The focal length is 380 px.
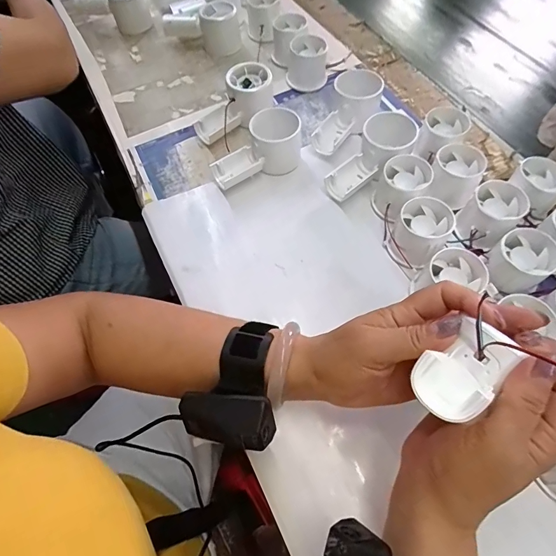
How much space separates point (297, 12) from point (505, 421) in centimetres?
58.1

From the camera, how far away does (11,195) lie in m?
0.523

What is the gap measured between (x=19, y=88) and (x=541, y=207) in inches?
23.19

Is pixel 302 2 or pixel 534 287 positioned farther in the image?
pixel 302 2

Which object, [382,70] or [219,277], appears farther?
[382,70]

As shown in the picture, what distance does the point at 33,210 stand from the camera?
0.556 meters

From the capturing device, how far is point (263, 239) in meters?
0.415

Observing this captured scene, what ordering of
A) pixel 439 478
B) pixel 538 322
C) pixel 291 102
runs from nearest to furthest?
pixel 439 478, pixel 538 322, pixel 291 102

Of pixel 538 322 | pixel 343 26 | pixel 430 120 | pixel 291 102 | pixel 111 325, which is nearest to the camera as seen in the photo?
pixel 538 322

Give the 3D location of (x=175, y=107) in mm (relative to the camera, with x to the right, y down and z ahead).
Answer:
(-147, -245, 538)

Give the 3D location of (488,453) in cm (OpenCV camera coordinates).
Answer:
(11.4, 9.5, 20.3)

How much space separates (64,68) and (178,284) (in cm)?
34.4

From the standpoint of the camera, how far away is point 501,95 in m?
0.545

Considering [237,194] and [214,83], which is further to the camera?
[214,83]

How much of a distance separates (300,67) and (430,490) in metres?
0.513

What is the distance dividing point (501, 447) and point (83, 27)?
0.811 metres

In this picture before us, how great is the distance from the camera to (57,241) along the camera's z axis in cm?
57.9

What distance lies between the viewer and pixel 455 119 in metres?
0.441

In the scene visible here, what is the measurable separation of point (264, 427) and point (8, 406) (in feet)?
0.550

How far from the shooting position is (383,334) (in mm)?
242

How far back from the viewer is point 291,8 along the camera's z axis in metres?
0.557

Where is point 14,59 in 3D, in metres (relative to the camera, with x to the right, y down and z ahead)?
(-0.297, -0.247, 0.424)

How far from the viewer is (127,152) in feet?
1.612
